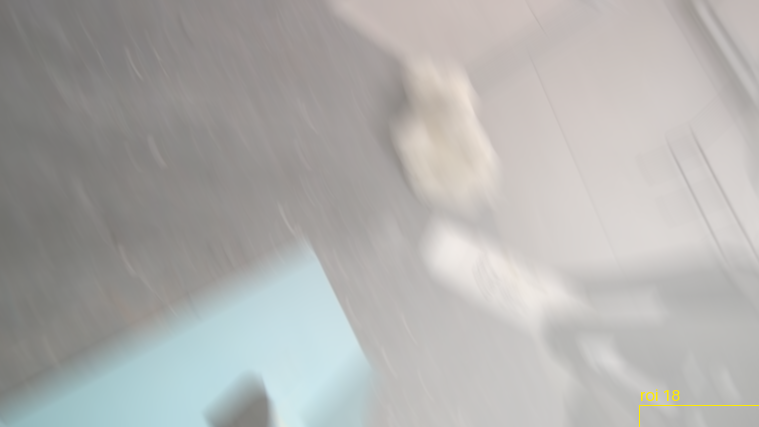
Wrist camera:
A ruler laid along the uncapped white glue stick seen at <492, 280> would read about six centimetres.
